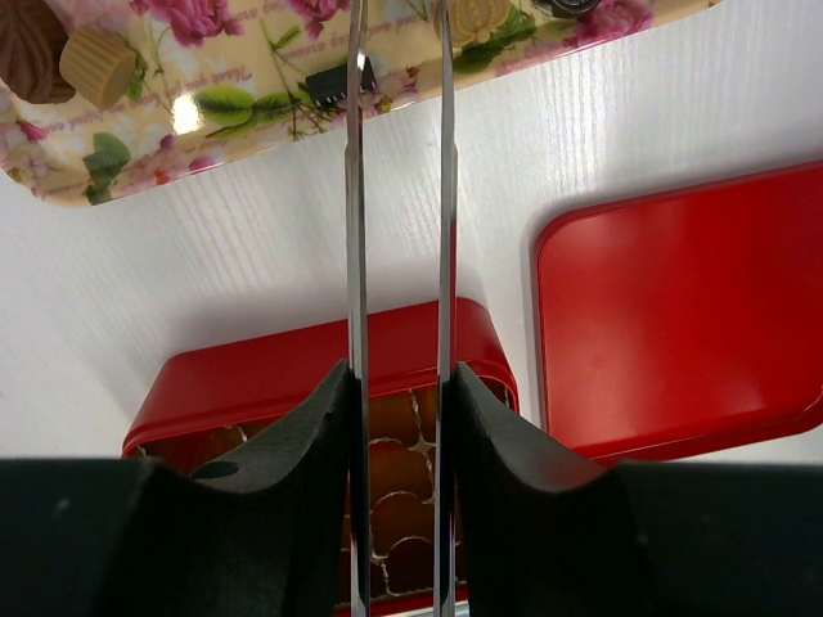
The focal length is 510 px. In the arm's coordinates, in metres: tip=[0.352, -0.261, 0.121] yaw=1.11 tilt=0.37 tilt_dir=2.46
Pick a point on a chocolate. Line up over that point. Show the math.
Chocolate: pixel (32, 32)
Where the gripper would land: (384, 239)
Error right in the picture ≈ -0.119 m
Error up in the picture ≈ 0.087 m
Picture right, in the arm's axes = (cos(yaw), sin(yaw)) = (cos(1.11), sin(1.11)) = (0.445, 0.896)
Picture up, in the arm's axes = (-sin(yaw), cos(yaw)) = (-0.896, 0.445)
Move = error right * picture right + error up * picture up = -0.119 * (0.445, 0.896) + 0.087 * (-0.896, 0.445) = (-0.131, -0.068) m
Target = tip + move = (0.352, -0.261) + (-0.131, -0.068) = (0.221, -0.329) m
Distance to move = sqrt((-0.131)^2 + (-0.068)^2) = 0.148 m
Lined up before the move (within 0.02 m)? 0.148 >= 0.02, so no
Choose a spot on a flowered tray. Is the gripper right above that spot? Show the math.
Flowered tray: pixel (215, 95)
Where the gripper would land: (384, 239)
Error right in the picture ≈ -0.066 m
Error up in the picture ≈ 0.065 m
Picture right, in the arm's axes = (cos(yaw), sin(yaw)) = (cos(1.11), sin(1.11)) = (0.445, 0.896)
Picture up, in the arm's axes = (-sin(yaw), cos(yaw)) = (-0.896, 0.445)
Move = error right * picture right + error up * picture up = -0.066 * (0.445, 0.896) + 0.065 * (-0.896, 0.445) = (-0.088, -0.030) m
Target = tip + move = (0.352, -0.261) + (-0.088, -0.030) = (0.264, -0.291) m
Distance to move = sqrt((-0.088)^2 + (-0.030)^2) = 0.093 m
Lined up (within 0.02 m)? 0.093 >= 0.02, so no
